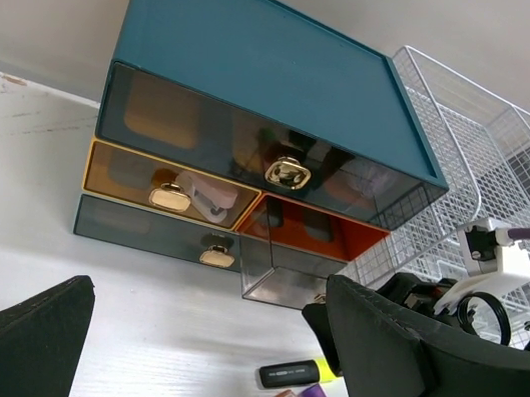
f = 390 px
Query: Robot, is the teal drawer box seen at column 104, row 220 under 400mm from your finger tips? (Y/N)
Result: Y
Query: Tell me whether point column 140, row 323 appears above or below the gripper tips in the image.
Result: below
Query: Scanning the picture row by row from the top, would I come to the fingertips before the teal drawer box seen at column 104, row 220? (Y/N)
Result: N
